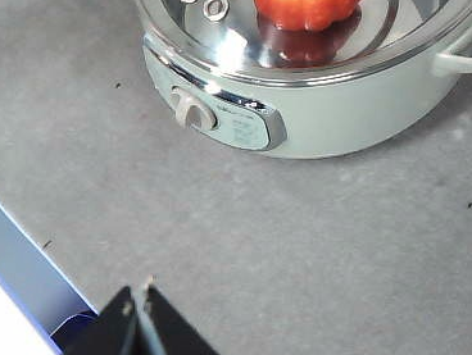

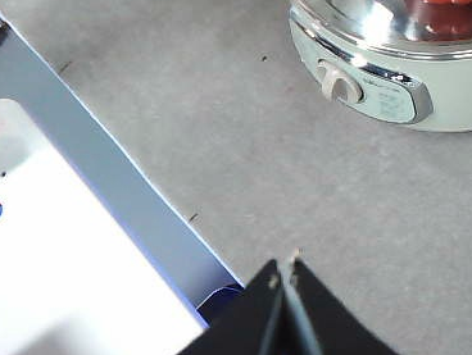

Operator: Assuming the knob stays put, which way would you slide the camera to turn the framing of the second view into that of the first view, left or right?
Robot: Right
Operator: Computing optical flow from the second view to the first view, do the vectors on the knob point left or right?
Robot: Left
